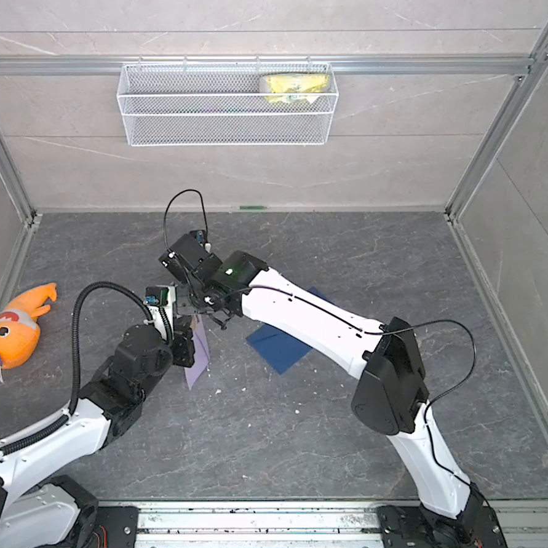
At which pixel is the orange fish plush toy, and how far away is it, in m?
(8, 340), 0.883 m
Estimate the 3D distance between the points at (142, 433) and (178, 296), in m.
0.29
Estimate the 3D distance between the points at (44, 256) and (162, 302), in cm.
54.4
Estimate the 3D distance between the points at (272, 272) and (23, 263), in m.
0.77
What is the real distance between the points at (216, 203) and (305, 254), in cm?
29.8
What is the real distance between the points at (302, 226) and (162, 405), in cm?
58.8
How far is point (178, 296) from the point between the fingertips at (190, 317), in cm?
9.0
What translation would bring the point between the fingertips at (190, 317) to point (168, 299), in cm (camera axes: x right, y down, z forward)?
-2.9, -4.6, -10.8
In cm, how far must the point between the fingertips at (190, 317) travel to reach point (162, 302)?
13.5
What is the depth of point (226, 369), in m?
0.94
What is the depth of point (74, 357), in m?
0.62
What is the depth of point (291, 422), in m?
0.87
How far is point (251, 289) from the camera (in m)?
0.60
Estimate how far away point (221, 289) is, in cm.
61.6
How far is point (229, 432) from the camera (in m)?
0.86
